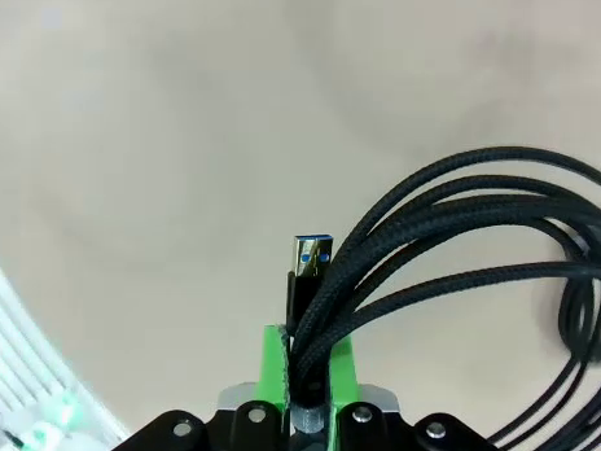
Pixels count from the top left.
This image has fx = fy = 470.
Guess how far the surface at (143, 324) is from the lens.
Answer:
Around 32.6 cm
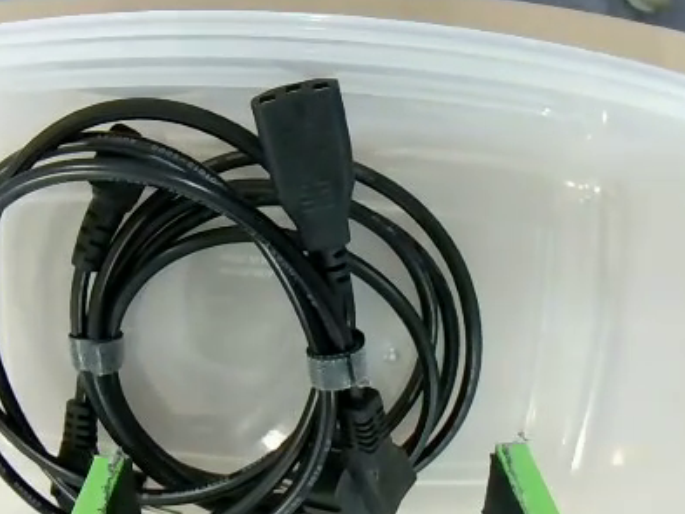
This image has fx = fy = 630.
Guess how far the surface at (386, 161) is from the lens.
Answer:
Around 24.1 cm
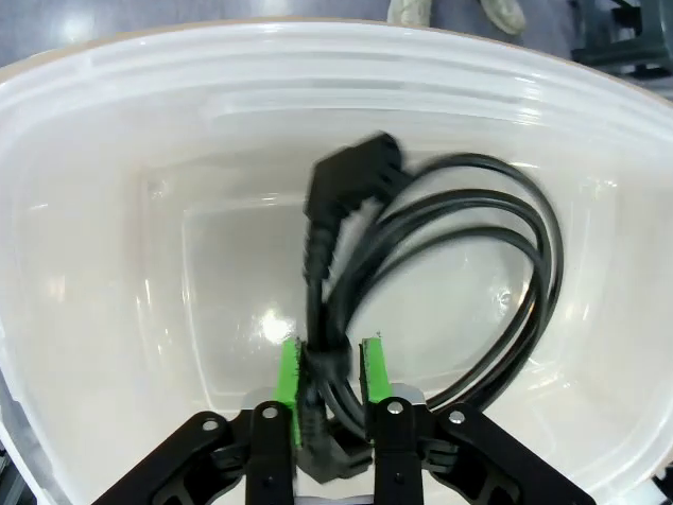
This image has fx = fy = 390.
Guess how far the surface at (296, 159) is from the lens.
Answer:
Around 16.9 cm
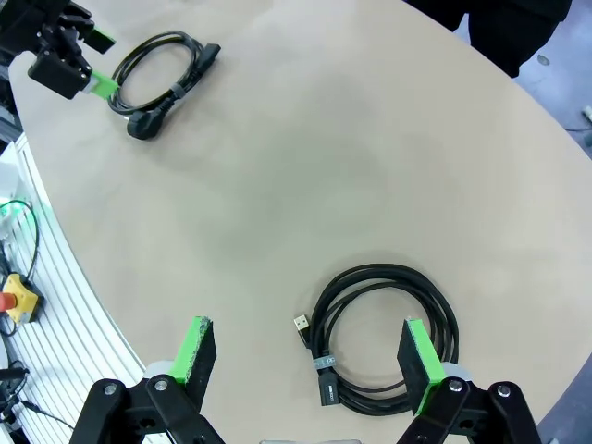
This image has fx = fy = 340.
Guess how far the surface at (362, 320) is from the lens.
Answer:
Around 33.0 cm
